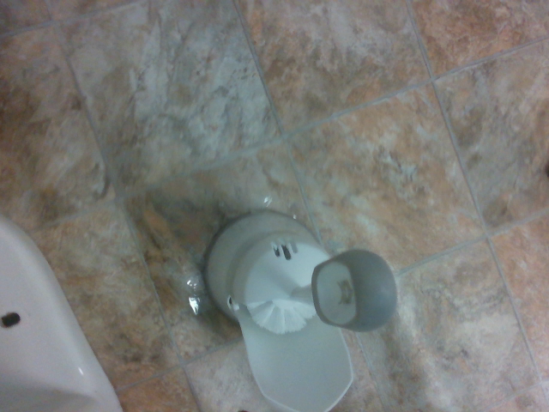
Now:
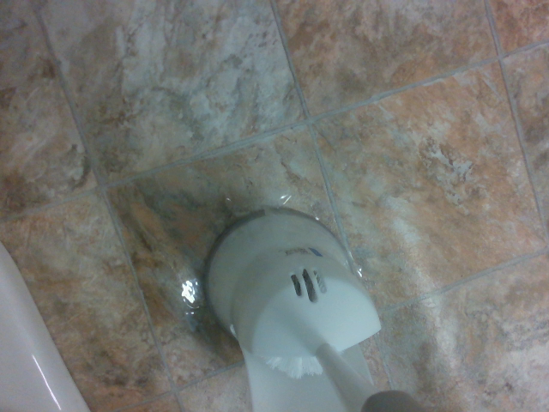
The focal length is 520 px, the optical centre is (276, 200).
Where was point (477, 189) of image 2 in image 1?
[422, 187]
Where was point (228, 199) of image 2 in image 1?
[221, 204]
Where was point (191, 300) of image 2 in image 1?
[194, 289]
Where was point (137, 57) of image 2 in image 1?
[146, 91]
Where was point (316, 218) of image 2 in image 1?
[294, 217]
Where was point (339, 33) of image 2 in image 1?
[303, 66]
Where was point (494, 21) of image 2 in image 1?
[425, 52]
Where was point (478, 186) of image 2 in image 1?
[423, 185]
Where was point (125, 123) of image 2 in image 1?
[137, 144]
